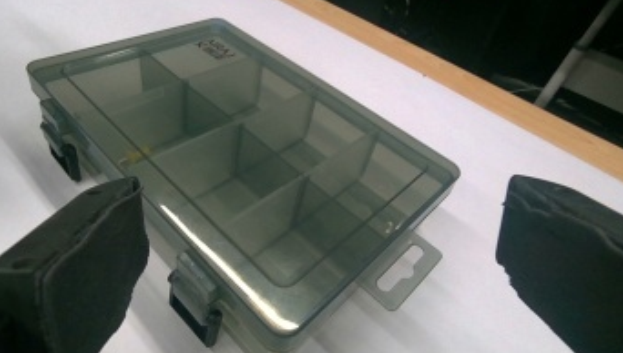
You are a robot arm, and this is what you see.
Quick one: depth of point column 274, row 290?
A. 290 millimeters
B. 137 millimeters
B. 137 millimeters

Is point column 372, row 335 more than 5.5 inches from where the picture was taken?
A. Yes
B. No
A. Yes

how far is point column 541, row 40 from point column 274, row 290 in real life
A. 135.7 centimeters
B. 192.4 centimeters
B. 192.4 centimeters

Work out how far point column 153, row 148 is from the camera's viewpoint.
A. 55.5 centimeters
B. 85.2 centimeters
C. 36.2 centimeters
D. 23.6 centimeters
D. 23.6 centimeters

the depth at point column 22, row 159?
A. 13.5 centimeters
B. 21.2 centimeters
B. 21.2 centimeters

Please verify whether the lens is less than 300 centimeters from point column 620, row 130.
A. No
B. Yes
B. Yes

